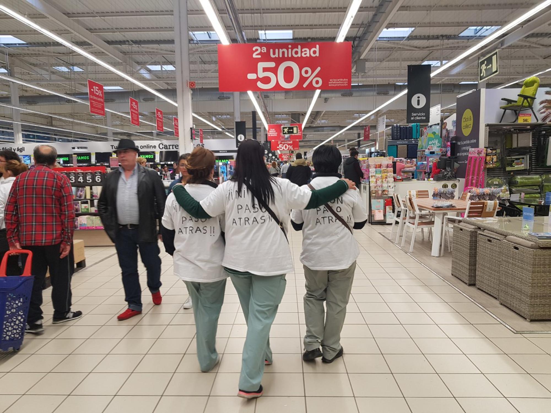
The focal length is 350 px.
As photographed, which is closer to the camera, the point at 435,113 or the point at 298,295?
the point at 298,295

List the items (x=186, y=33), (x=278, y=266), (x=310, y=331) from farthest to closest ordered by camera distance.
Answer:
(x=186, y=33) > (x=310, y=331) > (x=278, y=266)

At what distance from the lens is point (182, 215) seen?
238cm

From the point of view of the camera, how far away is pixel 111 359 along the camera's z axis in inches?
106

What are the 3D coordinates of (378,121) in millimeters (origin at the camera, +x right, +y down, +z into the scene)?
(4543, -3745, 15281)

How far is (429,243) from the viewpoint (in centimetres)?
660

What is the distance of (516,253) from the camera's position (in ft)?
10.6

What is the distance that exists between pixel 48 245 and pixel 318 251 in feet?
7.99

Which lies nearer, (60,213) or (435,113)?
(60,213)

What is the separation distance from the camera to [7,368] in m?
2.61

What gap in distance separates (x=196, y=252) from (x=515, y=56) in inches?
629

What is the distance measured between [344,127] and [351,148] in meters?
22.2

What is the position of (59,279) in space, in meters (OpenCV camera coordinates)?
(-2.01, 0.68, 3.24)

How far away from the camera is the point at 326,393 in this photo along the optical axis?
2.24 meters

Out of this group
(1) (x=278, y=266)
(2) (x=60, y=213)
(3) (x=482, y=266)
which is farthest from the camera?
(3) (x=482, y=266)

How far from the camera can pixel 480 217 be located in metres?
4.58

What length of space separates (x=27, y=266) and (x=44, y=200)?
581mm

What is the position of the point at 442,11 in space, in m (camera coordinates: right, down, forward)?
(4.58, -5.36, 9.55)

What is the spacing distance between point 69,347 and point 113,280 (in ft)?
6.19

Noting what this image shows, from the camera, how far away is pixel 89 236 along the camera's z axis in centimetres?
673

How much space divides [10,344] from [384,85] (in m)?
17.0

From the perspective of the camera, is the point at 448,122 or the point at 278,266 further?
the point at 448,122

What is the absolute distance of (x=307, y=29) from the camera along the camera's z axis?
409 inches
